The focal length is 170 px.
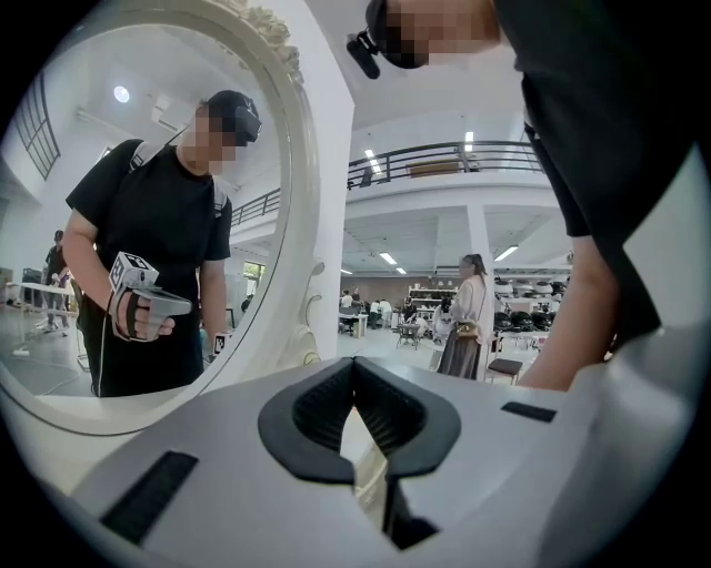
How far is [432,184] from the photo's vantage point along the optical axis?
2089 mm

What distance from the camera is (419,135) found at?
100.81 inches

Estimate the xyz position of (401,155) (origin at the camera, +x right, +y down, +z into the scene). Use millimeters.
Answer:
(902, -2425, 2726)

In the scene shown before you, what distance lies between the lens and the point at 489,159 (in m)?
2.04

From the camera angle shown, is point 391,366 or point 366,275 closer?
point 391,366

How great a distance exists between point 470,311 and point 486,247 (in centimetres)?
96.7

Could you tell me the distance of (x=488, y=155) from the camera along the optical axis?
6.811 feet

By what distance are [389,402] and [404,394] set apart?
0.54 inches

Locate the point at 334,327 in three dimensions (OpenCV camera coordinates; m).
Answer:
(-0.055, 0.131, 0.456)

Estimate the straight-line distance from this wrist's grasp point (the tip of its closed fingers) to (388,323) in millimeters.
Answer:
5191

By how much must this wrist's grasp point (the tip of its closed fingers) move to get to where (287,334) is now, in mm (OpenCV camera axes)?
(-105, 24, 116)

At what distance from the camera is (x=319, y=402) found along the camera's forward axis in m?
0.07

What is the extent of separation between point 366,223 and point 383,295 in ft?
9.25

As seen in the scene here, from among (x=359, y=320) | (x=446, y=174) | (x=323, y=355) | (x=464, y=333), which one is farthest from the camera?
(x=359, y=320)

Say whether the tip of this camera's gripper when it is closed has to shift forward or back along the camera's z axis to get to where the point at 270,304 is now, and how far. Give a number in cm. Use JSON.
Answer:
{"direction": "forward", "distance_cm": 10.9}

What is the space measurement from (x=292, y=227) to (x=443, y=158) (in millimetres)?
3558

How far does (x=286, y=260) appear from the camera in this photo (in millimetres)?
247

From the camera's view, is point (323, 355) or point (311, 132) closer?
point (311, 132)

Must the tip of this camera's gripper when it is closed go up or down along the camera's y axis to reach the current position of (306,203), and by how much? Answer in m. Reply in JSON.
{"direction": "up", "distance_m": 0.187}

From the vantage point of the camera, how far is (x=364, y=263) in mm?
5027

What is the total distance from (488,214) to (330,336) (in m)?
2.84

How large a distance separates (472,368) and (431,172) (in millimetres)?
2959

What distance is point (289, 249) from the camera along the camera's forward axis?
25.2 cm

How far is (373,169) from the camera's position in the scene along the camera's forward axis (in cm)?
294.6

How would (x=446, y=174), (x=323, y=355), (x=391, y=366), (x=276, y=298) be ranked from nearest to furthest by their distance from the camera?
1. (x=391, y=366)
2. (x=276, y=298)
3. (x=323, y=355)
4. (x=446, y=174)

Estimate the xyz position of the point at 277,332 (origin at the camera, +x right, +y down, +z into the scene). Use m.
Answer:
(-0.106, 0.070, 0.211)
